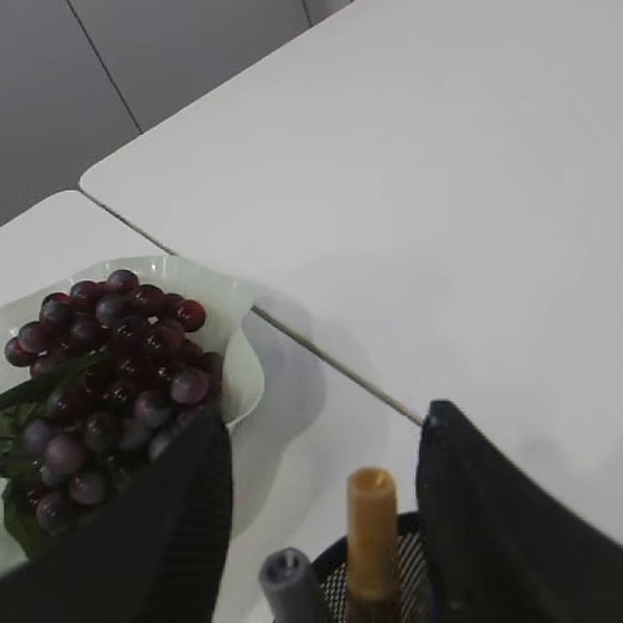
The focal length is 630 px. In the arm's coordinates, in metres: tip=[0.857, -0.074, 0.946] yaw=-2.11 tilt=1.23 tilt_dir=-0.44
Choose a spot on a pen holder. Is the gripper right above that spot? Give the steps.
Pen holder: at (331, 565)
Where the gripper would land: (376, 539)
Error right in the picture ~ -0.015 m
Error up in the picture ~ 0.002 m
Picture right, in the arm's axes = (cos(yaw), sin(yaw)) = (cos(-2.11), sin(-2.11)) = (-0.513, -0.858)
Picture up, in the arm's axes = (-sin(yaw), cos(yaw)) = (0.858, -0.513)
Move = error right * picture right + error up * picture up = -0.015 * (-0.513, -0.858) + 0.002 * (0.858, -0.513) = (0.009, 0.012) m
New position = tip + move = (0.857, -0.074) + (0.009, 0.012) = (0.866, -0.062) m
Length of the move = sqrt(0.009**2 + 0.012**2) = 0.015 m
Lined up (within 0.02 m)? 0.015 < 0.02, so yes
